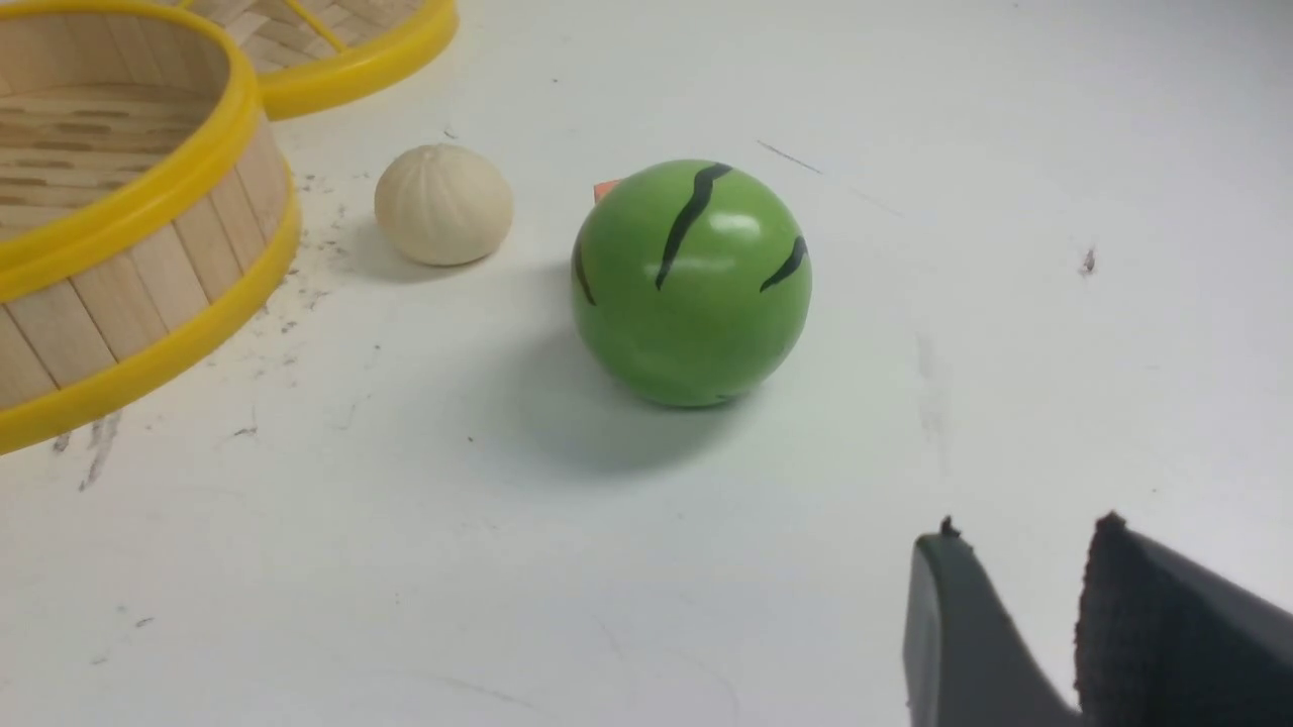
For a two-finger grasp, how wide is the green ball at 689,261?
approximately 7.2 cm
What distance separates the green ball at 689,261 from the camera?
approximately 25.5 cm
